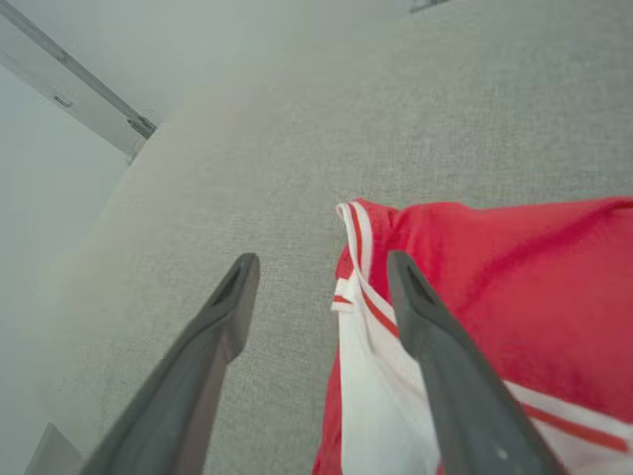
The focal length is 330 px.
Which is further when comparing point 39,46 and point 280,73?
point 39,46

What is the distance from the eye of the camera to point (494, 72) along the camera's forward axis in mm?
222

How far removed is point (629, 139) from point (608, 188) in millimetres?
31

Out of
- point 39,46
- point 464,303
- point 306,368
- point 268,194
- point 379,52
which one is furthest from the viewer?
point 39,46

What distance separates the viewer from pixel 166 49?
33.45 inches

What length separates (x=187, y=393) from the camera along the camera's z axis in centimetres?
6.3

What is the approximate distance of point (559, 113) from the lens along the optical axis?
0.184 meters

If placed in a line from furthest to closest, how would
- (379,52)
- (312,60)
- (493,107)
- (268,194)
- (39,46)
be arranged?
(39,46), (312,60), (379,52), (268,194), (493,107)

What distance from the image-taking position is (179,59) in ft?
2.832

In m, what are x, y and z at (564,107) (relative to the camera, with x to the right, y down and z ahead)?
(0.141, -0.074, 0.184)

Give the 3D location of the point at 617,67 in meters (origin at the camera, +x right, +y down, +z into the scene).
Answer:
(0.171, -0.097, 0.181)

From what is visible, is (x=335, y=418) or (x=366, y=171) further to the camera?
(x=366, y=171)

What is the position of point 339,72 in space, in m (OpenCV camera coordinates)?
(0.023, -0.162, 0.321)

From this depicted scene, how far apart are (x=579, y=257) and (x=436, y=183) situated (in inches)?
3.25

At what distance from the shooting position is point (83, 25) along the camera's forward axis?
2.789 feet

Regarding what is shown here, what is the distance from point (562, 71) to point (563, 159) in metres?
0.070

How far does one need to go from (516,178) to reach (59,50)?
128.2 cm

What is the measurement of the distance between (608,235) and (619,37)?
0.481 feet

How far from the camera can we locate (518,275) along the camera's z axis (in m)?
0.148

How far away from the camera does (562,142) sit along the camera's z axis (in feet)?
0.573

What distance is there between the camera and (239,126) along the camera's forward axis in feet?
1.198

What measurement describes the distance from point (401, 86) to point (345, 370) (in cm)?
21.9

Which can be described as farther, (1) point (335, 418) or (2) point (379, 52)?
(2) point (379, 52)
